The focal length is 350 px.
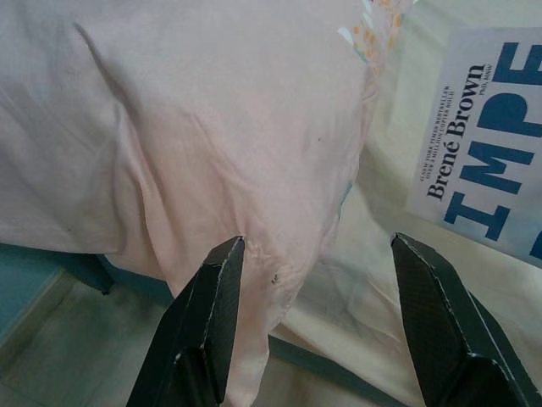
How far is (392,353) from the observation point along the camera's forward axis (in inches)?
13.23

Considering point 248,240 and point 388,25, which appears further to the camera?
point 388,25

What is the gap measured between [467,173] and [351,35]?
0.145 m

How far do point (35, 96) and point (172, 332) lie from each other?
200mm

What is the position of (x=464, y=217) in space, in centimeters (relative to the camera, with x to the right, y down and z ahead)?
(13.8, 0.9, 25.1)

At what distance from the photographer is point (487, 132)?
0.231 m

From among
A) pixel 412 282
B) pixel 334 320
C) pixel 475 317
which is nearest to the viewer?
pixel 475 317

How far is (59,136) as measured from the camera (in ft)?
0.697

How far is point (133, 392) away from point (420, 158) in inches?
10.28

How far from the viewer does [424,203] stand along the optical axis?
0.273 metres

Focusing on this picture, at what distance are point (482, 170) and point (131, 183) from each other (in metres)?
0.233

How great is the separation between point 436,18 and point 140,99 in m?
0.622

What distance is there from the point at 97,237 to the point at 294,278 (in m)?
0.165

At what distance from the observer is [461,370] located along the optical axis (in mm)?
68

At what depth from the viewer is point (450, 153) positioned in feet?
0.825

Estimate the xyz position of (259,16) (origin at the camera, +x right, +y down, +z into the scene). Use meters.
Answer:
(-0.010, -0.127, 0.230)

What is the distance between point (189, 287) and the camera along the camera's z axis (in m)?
0.084

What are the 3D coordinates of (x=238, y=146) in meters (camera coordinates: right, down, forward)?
(-0.020, -0.033, 0.191)

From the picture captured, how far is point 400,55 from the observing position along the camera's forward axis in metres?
0.525

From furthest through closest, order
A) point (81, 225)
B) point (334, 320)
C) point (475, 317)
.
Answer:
point (334, 320), point (81, 225), point (475, 317)

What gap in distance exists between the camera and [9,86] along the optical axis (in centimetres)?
20.3

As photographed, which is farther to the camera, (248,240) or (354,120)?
(354,120)
